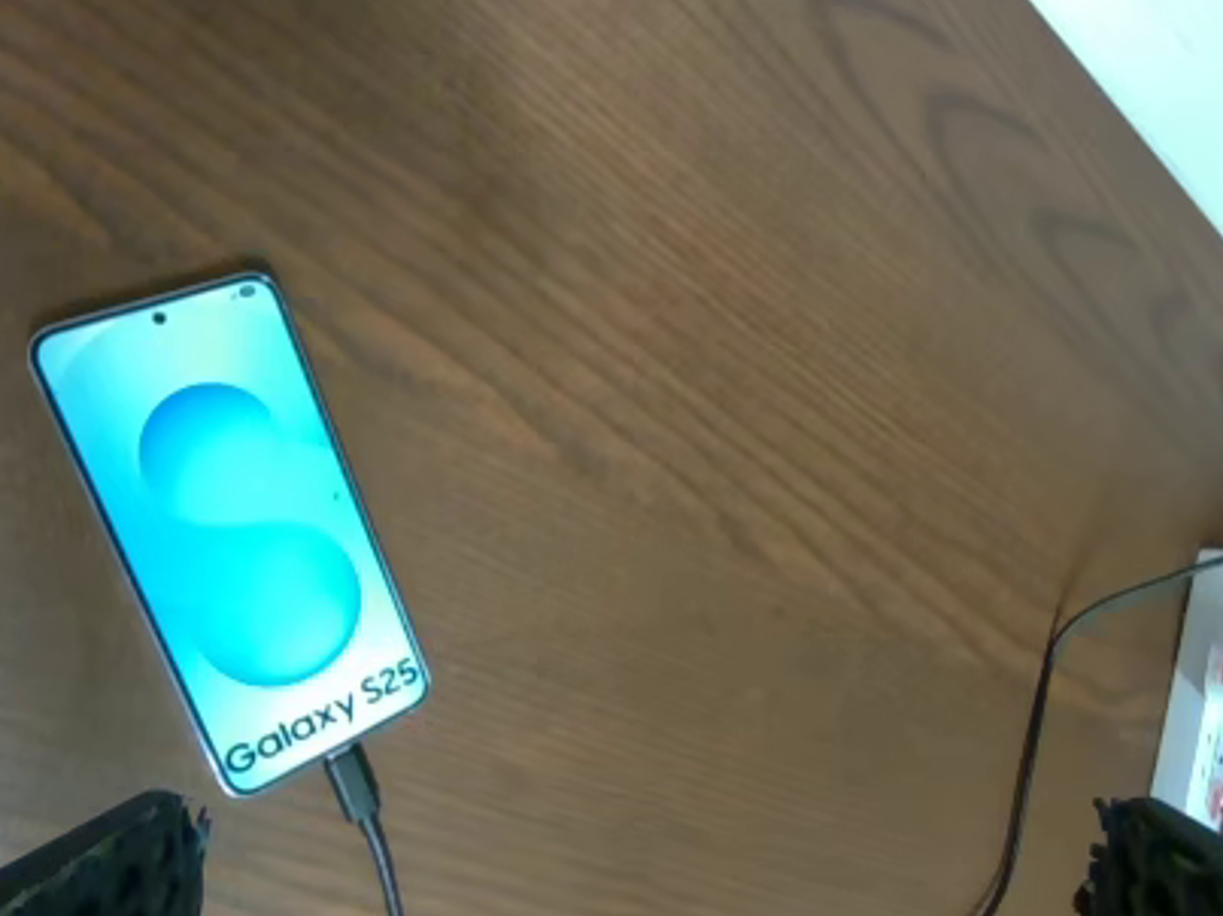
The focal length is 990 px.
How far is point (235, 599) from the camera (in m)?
0.290
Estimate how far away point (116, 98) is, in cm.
27.6
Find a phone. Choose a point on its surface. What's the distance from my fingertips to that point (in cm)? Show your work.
Where the fingertips would meet: at (632, 854), depth ≈ 9.5 cm
Phone: at (180, 386), depth ≈ 28.0 cm
Forward = object depth - fingertip depth = 28.0 - 9.5 = 18.5 cm
Right of the fingertips ≈ -13.1 cm
Down from the fingertips ≈ -6.8 cm
Distance = sqrt(forward^2 + right^2 + down^2) = sqrt(18.5^2 + (-13.1)^2 + (-6.8)^2) = 23.7 cm
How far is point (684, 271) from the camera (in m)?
0.398
